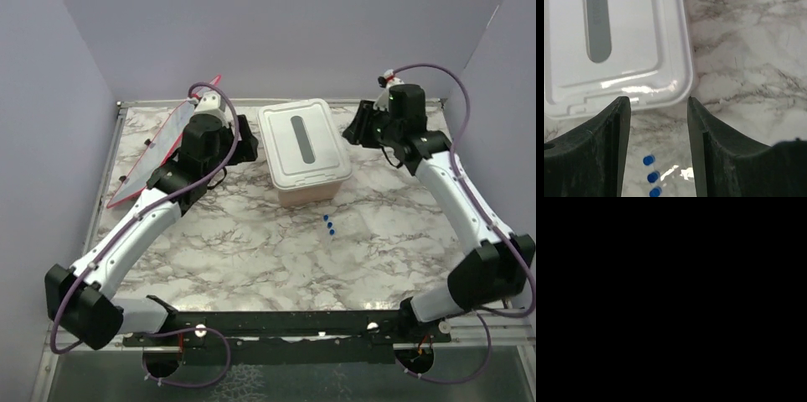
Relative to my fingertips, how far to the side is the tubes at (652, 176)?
Left 1.9 cm
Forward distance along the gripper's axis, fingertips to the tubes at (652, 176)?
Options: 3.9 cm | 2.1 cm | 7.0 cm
3.9 cm
